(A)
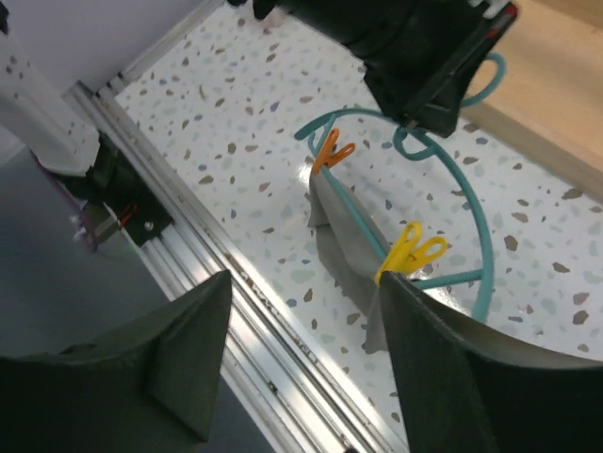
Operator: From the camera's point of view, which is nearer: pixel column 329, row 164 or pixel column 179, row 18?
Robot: Pixel column 329, row 164
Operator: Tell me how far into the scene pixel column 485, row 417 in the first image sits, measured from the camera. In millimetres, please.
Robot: 62mm
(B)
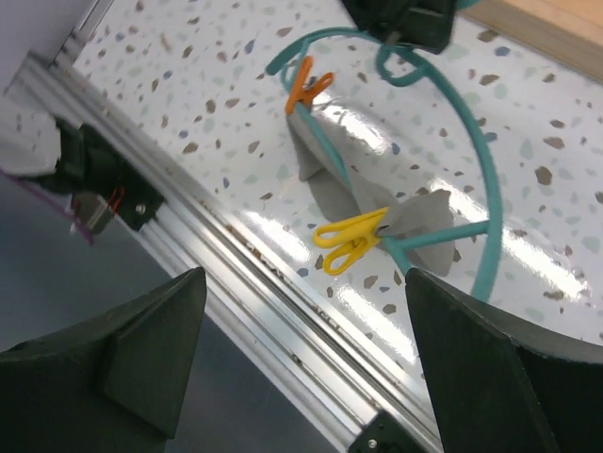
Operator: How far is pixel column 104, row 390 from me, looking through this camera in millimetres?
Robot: 75mm
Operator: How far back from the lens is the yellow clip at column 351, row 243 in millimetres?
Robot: 232mm
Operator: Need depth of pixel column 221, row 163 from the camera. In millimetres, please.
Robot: 522mm
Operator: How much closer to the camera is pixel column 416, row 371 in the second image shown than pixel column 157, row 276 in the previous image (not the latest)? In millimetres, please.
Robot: 134mm
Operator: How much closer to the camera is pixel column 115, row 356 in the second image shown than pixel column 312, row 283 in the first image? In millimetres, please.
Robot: 435mm
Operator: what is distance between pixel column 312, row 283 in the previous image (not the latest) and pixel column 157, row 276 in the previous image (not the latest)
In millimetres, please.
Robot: 240mm
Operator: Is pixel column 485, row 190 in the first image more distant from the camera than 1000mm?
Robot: Nope
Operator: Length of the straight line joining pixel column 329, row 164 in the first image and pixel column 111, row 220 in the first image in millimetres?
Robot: 400mm
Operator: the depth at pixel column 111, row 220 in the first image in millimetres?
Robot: 609mm
